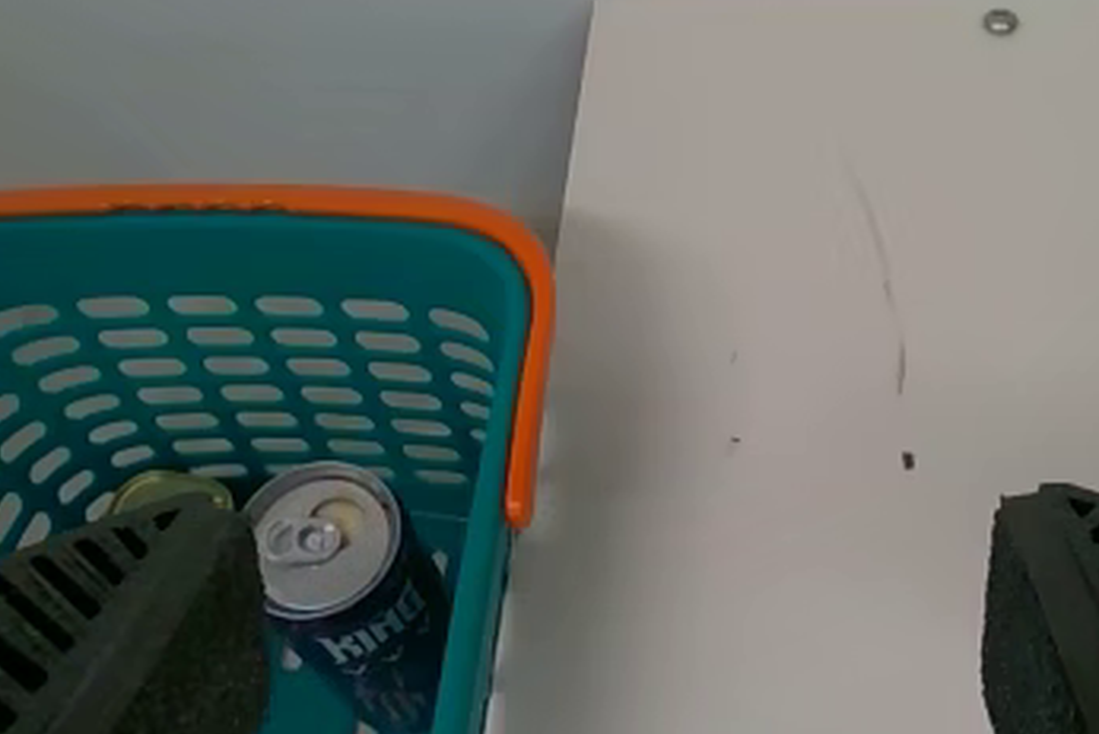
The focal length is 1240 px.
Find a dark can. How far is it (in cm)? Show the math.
Position in the image: (350, 583)
Edges: (291, 644), (432, 564)
Size in pixels = √((432 - 291)² + (644 - 564)²) = 162 px
Real size ≈ 5.1 cm
Distance = focal length · real size / size in pixels = 1240 · 5.1 / 162 = 39.0 cm
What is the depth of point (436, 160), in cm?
61.9
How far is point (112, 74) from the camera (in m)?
0.58
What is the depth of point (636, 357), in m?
0.43
